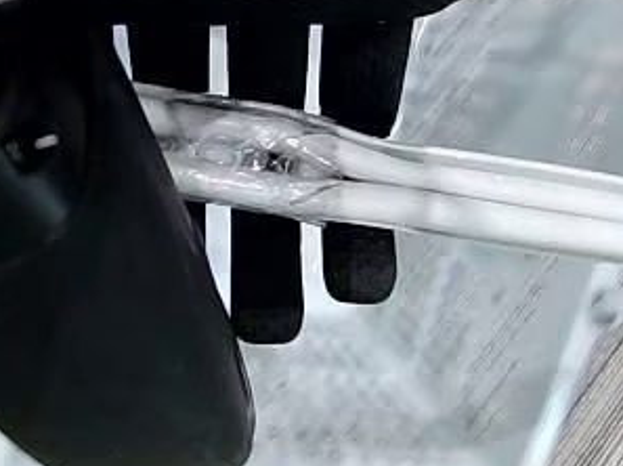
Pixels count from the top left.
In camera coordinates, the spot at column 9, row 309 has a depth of 5.8 centimeters.
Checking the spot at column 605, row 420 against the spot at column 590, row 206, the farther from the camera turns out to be the spot at column 605, row 420.
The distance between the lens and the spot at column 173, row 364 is 7.6 centimeters.
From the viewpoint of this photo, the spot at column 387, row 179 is 10.6 centimeters away.
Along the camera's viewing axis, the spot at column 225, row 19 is 7.0 centimeters out.
